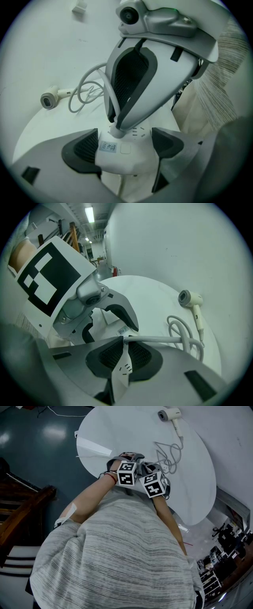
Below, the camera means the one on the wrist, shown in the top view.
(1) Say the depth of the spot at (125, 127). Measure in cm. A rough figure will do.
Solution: It's 8 cm away.
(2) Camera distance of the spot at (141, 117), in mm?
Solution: Close to 61 mm.
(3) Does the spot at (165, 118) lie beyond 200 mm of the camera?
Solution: no
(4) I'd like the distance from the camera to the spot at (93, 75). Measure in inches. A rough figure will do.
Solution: I'd estimate 17 in.
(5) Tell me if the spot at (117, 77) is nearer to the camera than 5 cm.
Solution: no
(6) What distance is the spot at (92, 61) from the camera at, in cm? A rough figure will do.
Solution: Depth: 39 cm.
